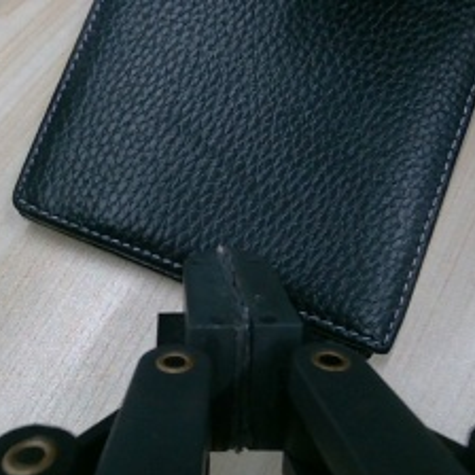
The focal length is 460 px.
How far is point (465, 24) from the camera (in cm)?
12.0
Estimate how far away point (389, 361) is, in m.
0.106
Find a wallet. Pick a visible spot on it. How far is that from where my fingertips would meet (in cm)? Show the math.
Where the fingertips would meet: pixel (225, 285), depth ≈ 11.4 cm
Wallet: pixel (253, 126), depth ≈ 11.7 cm
Ahead = object depth - fingertip depth = 11.7 - 11.4 = 0.3 cm
Right of the fingertips ≈ 0.7 cm
Down from the fingertips ≈ -4.0 cm
Distance = √(ahead² + right² + down²) = √(0.3² + 0.7² + (-4.0)²) = 4.1 cm
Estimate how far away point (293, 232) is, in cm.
9.7
